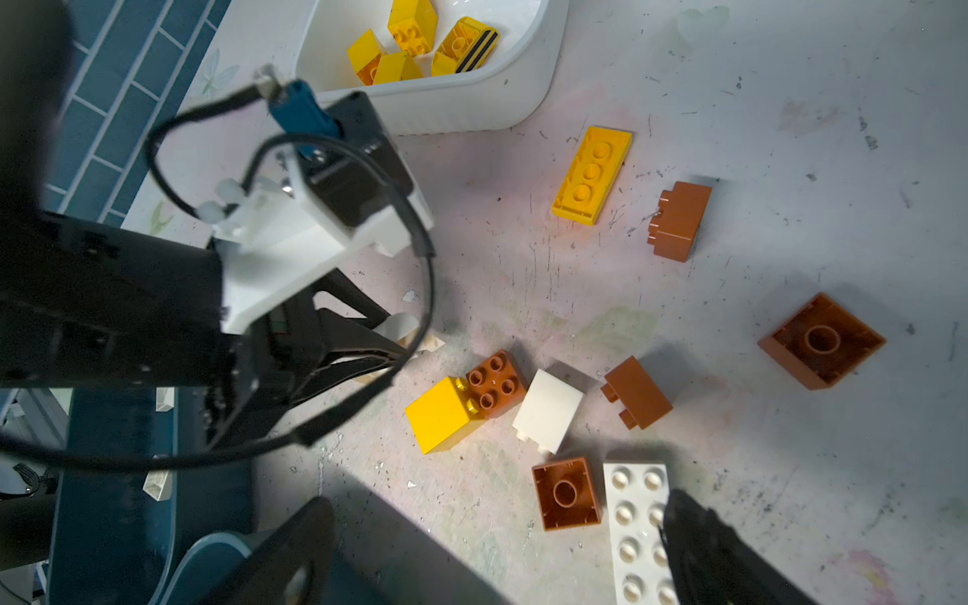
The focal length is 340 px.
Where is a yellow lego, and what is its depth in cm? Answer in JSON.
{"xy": [606, 143], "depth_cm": 24.2}
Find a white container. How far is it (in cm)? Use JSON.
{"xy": [489, 97], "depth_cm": 25.1}
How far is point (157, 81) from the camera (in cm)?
55.8
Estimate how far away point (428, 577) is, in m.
0.232
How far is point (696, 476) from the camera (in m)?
0.190
